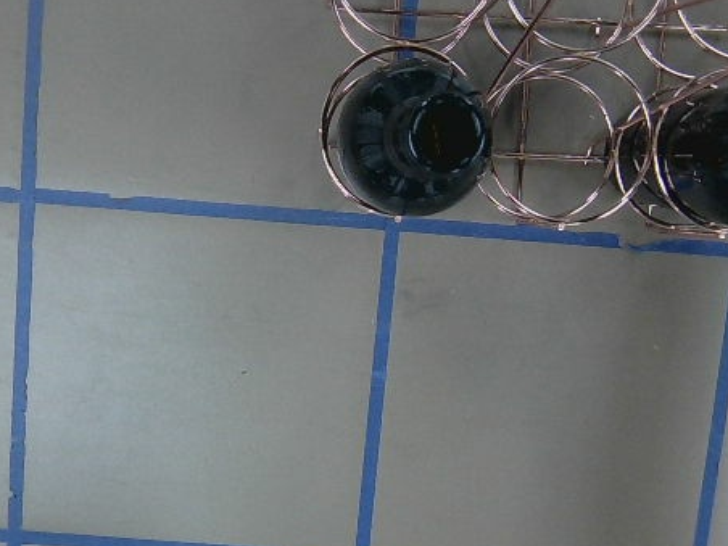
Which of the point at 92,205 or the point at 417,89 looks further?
the point at 92,205

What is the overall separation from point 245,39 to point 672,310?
33.8cm

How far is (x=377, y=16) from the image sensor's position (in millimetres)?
488

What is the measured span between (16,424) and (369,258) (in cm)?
26.9

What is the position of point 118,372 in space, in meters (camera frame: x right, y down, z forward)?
(-0.168, 0.068, 0.506)

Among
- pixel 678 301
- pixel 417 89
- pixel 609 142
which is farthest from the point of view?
pixel 678 301

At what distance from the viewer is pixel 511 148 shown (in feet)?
1.631

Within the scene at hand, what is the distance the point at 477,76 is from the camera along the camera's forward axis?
493 mm

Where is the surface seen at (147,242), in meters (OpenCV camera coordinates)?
(-0.145, -0.020, 0.499)

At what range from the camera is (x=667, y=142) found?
385 mm

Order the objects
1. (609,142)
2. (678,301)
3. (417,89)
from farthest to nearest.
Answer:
(678,301) > (609,142) > (417,89)

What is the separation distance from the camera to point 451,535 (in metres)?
0.519

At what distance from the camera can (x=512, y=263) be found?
0.504 meters

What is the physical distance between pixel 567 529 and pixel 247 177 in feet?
1.081

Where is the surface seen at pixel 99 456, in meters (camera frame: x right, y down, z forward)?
(-0.184, 0.127, 0.510)

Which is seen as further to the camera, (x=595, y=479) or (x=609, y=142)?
(x=595, y=479)

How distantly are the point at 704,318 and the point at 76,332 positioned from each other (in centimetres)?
42.8

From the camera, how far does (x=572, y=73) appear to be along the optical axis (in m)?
0.495

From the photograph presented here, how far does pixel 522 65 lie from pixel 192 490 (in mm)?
363

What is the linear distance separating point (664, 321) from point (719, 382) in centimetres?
5.8

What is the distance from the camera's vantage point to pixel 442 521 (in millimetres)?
518

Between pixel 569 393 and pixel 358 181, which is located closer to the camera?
pixel 358 181

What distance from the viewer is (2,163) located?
493 millimetres
